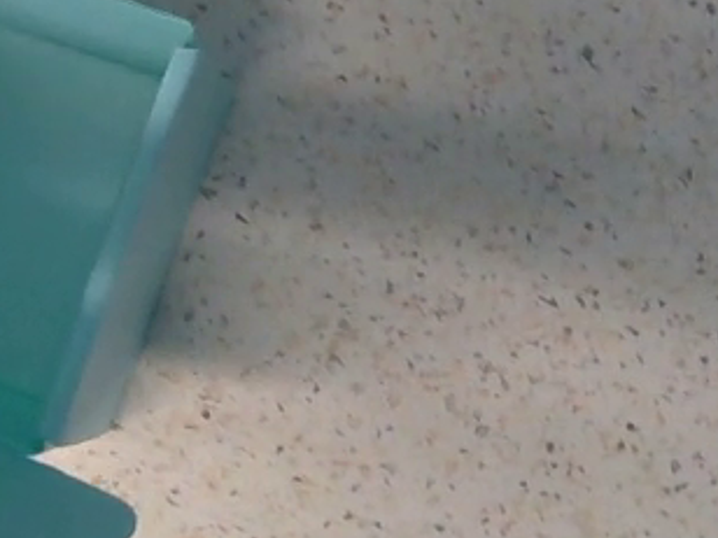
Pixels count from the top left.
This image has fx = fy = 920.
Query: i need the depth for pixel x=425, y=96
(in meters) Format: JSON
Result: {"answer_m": 0.252}
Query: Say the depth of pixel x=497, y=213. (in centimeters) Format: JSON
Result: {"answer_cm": 24.8}
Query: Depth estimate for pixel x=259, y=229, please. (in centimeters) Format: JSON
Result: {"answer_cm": 25.2}
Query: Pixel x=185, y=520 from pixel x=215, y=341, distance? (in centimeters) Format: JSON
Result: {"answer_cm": 4.9}
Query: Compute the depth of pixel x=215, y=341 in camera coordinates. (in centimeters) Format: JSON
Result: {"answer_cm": 24.9}
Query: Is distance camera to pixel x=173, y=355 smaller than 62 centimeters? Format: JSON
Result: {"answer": true}
